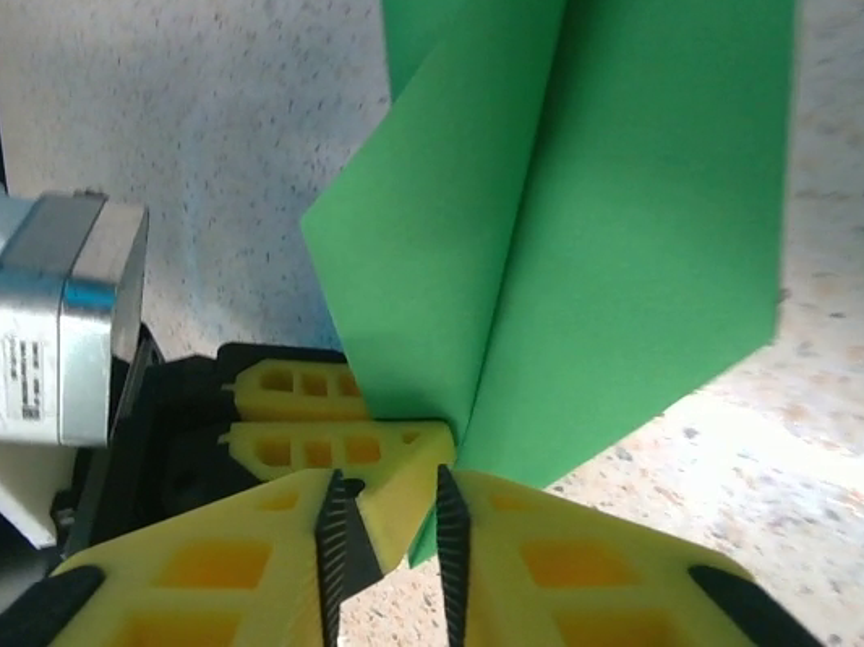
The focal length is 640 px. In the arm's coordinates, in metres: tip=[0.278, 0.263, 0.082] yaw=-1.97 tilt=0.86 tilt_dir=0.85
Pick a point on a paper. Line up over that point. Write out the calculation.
Paper: pixel (623, 193)
Spot straight below the gripper: (637, 369)
Gap right in the picture ≈ -0.006 m
Gap up in the picture ≈ 0.039 m
Picture right, in the arm's axes = (cos(yaw), sin(yaw)) = (cos(-1.97), sin(-1.97)) = (-0.389, -0.921)
Picture up, in the arm's axes = (-sin(yaw), cos(yaw)) = (0.921, -0.389)
Move = gap right × picture right + gap up × picture up = -0.006 × (-0.389, -0.921) + 0.039 × (0.921, -0.389) = (0.038, -0.010) m
Target = tip + move = (0.278, 0.263) + (0.038, -0.010) = (0.316, 0.253) m
Distance to move = √(0.038² + (-0.010)²) = 0.039 m
Lined up before the move (within 0.02 m)? 0.039 ≥ 0.02, so no
